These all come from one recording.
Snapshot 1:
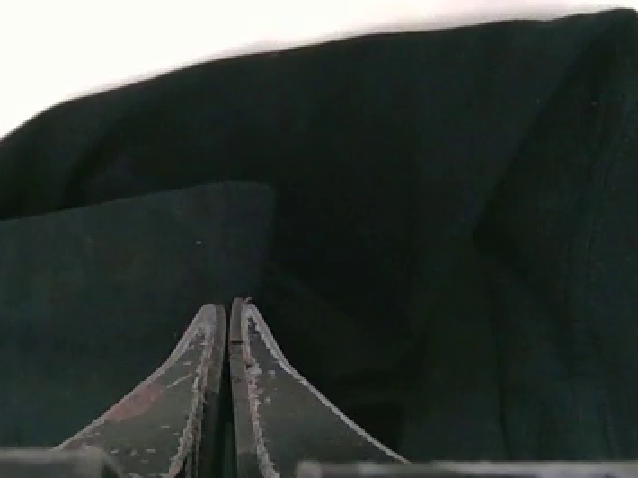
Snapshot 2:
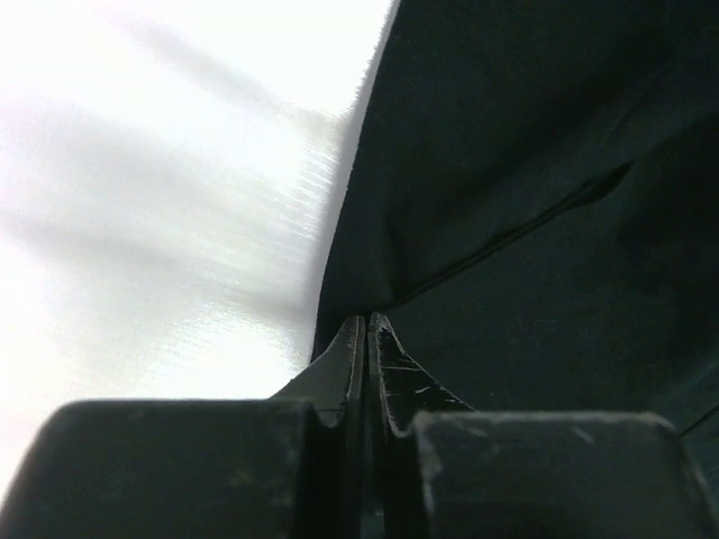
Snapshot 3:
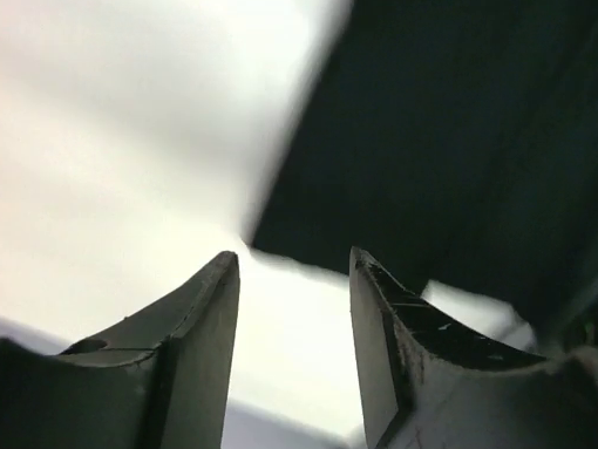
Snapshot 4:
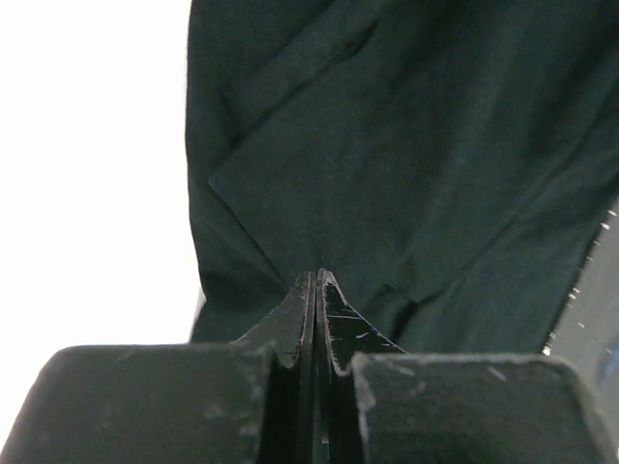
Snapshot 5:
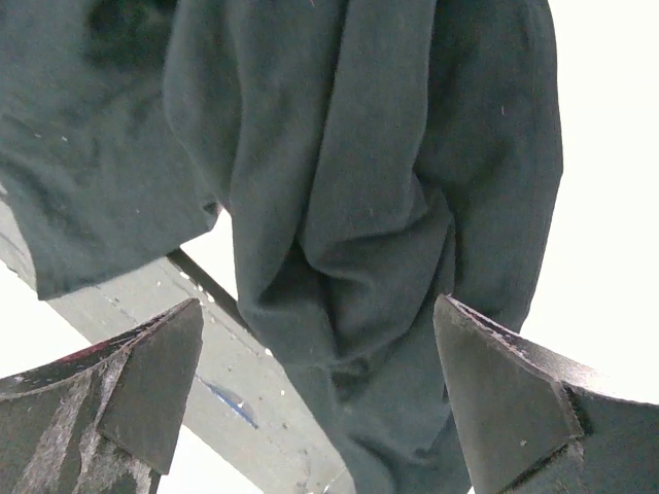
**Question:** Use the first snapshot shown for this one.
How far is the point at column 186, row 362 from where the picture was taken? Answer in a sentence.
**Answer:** The camera is 10.8 centimetres from the point at column 186, row 362.

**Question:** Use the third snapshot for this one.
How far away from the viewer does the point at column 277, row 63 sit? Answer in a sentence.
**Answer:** The point at column 277, row 63 sits about 22.2 centimetres away.

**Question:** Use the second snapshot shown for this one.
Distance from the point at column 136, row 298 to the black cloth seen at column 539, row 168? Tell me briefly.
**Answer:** Close to 14.2 centimetres.

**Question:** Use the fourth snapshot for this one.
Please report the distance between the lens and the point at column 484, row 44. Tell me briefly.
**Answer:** 19.8 centimetres from the camera.

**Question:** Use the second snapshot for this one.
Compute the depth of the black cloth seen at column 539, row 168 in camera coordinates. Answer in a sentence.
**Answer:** It's about 14.7 centimetres away.

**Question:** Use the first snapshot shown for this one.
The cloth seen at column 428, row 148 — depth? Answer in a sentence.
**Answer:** Its depth is about 19.7 centimetres.

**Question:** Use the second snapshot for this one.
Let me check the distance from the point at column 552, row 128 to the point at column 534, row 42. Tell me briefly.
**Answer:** Close to 2.8 centimetres.

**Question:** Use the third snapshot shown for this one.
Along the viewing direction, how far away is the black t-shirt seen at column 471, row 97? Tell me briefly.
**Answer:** Depth: 22.7 centimetres.

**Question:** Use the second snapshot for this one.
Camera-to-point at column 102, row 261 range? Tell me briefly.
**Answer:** Approximately 13.9 centimetres.

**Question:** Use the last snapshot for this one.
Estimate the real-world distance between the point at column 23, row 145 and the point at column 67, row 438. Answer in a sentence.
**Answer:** The distance is about 28.6 centimetres.

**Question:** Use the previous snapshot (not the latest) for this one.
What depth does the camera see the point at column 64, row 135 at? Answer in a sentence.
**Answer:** I'd estimate 18.0 centimetres.

